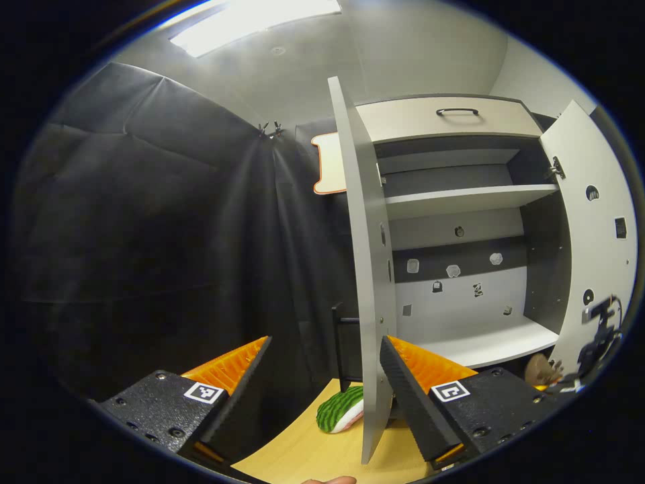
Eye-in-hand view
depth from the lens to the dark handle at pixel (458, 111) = 35 centimetres
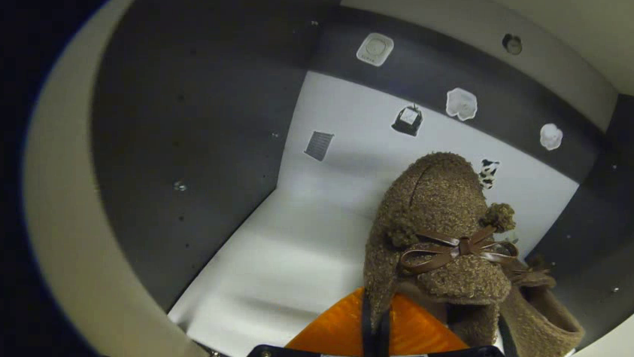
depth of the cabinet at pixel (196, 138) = 14 centimetres
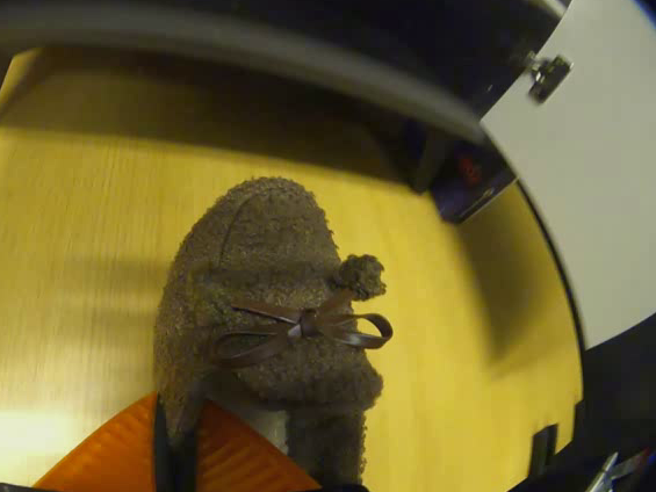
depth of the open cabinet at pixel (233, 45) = 22 centimetres
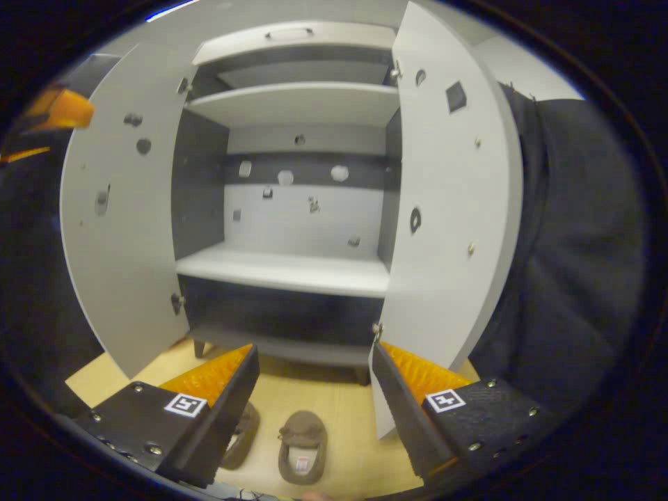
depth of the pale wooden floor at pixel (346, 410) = 39 centimetres
